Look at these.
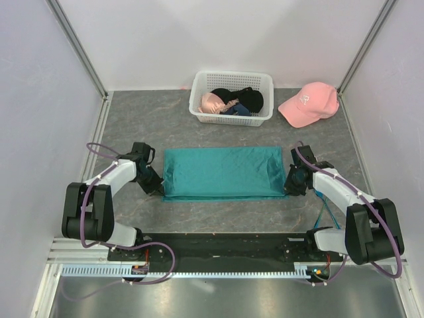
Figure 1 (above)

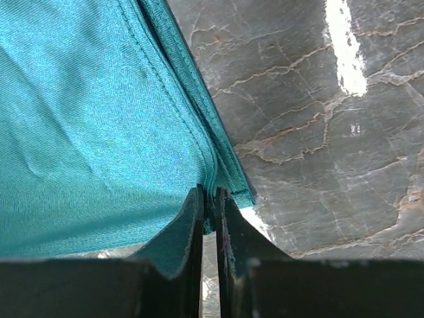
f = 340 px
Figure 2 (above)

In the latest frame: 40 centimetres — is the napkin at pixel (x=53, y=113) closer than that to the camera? yes
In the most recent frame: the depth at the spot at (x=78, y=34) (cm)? 12.6 centimetres
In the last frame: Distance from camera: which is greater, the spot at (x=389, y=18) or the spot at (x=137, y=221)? the spot at (x=137, y=221)
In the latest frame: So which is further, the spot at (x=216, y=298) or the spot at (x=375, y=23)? the spot at (x=216, y=298)
